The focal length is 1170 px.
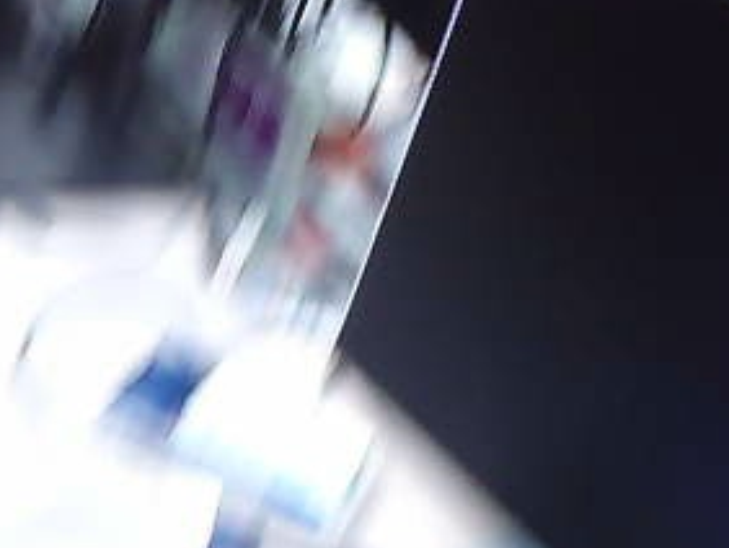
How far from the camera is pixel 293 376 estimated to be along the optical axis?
0.992m

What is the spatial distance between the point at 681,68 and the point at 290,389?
546 mm

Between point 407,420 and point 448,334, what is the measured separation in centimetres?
6.7

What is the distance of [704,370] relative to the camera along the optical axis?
1.703ft

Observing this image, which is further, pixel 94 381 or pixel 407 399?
pixel 94 381

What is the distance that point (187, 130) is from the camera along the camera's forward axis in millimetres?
1217

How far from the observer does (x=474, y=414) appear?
2.067 ft

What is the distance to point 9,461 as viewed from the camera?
2.721 feet

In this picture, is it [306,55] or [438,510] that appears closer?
[438,510]

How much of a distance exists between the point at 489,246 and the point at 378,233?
0.263 feet

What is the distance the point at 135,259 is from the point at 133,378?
180mm

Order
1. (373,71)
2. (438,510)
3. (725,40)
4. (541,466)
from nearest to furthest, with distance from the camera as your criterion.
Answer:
(725,40) < (541,466) < (438,510) < (373,71)

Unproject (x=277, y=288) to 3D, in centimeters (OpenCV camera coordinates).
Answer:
(-8.0, 1.3, 109.1)

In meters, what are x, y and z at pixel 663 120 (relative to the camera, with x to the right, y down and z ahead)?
(0.123, -0.063, 0.509)

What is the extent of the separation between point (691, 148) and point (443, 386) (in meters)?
0.201

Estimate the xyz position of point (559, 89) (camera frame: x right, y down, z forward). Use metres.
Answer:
(0.086, -0.081, 0.543)

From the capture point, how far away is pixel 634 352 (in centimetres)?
54.4

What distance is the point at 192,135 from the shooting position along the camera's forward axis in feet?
3.971

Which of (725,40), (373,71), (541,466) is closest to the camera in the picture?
(725,40)

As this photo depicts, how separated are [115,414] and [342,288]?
272 millimetres

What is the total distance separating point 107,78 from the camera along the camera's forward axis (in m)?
1.215

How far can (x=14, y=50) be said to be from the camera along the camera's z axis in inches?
52.11

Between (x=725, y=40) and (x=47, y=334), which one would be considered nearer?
(x=725, y=40)
